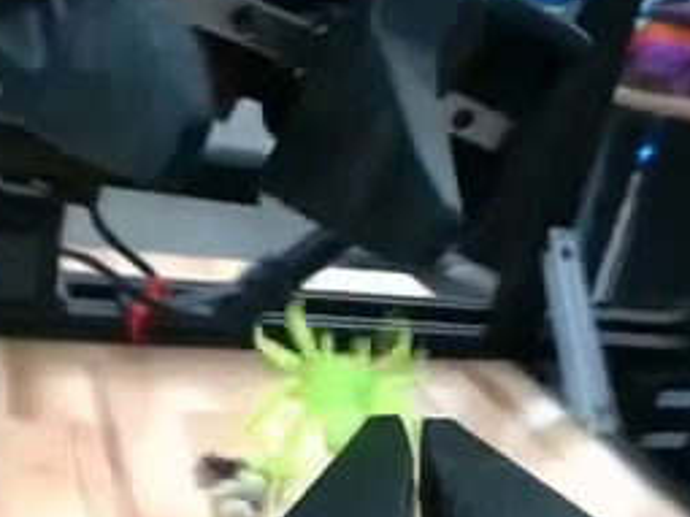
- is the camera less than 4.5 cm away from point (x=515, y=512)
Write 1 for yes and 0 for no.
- 0
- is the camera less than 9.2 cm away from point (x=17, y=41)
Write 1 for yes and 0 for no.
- 0
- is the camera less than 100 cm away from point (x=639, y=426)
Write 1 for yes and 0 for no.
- 1
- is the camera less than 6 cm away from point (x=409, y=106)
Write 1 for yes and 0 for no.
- 0
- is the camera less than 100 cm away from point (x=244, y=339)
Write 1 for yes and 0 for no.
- 1
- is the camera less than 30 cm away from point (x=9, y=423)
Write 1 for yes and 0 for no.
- 0
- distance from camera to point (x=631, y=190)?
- 265.8 cm
